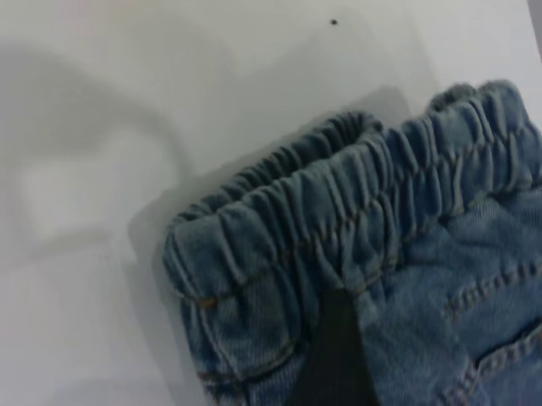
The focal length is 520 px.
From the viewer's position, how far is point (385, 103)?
0.805 ft

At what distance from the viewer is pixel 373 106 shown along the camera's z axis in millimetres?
237

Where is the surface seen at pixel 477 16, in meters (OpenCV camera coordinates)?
(0.122, -0.118, 0.320)

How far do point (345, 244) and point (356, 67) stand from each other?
108 millimetres

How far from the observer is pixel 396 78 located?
0.254 meters

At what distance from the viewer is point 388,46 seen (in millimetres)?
250

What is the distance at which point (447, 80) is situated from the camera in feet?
0.958

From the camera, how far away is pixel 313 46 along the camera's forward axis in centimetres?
20.8

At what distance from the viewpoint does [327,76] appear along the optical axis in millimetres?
213

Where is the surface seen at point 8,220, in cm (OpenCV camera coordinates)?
(-6.2, 0.3, 12.1)

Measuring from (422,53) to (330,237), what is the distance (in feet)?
0.535

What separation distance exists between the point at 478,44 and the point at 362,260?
23.1cm

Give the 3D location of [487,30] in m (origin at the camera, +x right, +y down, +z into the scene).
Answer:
(0.131, -0.112, 0.327)

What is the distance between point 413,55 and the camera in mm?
267

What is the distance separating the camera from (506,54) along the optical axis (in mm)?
351
